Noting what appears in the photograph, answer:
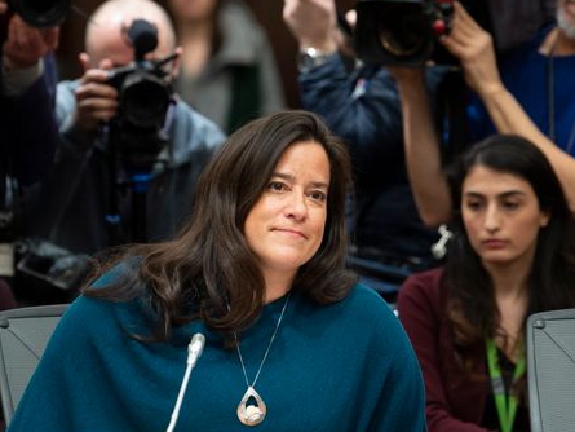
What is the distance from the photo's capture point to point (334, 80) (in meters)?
8.12

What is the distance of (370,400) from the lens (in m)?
5.64

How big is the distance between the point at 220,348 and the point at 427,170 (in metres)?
2.28

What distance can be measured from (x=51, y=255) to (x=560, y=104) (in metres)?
1.30

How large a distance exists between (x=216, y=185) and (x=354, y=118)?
2404 millimetres

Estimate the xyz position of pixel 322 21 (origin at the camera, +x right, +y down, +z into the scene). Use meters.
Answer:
(0.09, -0.49, 8.22)

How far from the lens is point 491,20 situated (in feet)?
25.9

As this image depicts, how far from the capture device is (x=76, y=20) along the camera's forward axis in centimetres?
1425

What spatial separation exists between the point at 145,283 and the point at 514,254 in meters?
1.94

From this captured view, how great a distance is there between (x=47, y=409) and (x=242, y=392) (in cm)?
33

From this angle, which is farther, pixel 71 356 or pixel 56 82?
pixel 56 82

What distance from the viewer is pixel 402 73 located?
7703 millimetres

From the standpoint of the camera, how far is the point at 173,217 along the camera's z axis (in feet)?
28.0

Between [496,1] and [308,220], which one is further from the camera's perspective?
[496,1]

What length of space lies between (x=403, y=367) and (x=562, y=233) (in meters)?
1.79

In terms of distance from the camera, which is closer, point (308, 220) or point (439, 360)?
point (308, 220)

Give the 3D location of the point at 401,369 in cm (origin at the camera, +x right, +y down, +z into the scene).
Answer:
(20, 27, 573)

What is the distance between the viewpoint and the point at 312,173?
5.67 metres

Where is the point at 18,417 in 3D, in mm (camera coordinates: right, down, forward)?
(-451, 338, 5438)

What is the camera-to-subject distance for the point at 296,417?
5.43 meters

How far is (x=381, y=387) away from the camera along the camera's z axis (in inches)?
223
